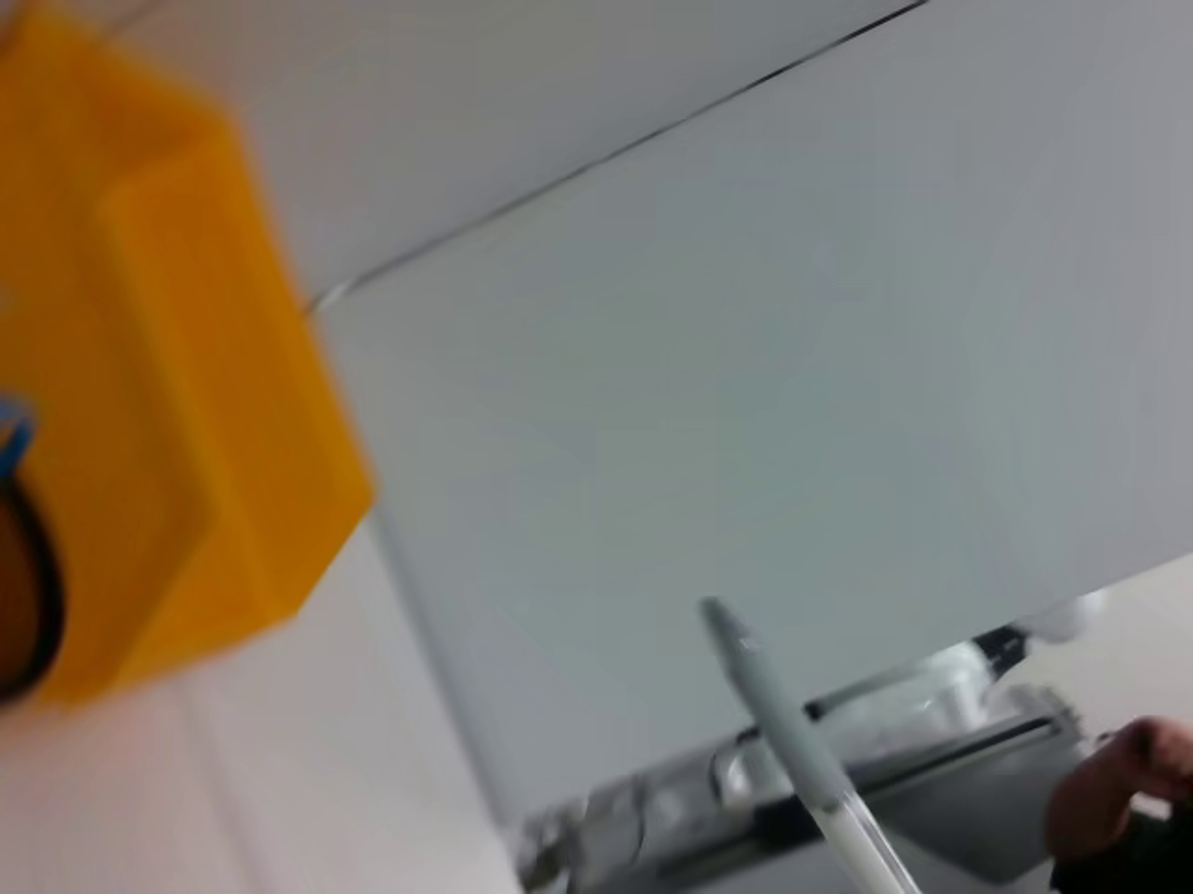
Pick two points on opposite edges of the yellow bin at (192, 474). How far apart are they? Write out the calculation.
Actual span ≈ 23.2 cm
Edges: (136, 64), (212, 648)
Apparent span = sqrt((212 - 136)^2 + (648 - 64)^2) = 589 px
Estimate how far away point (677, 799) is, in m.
1.88
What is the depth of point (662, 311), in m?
0.80
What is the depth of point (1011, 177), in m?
0.75
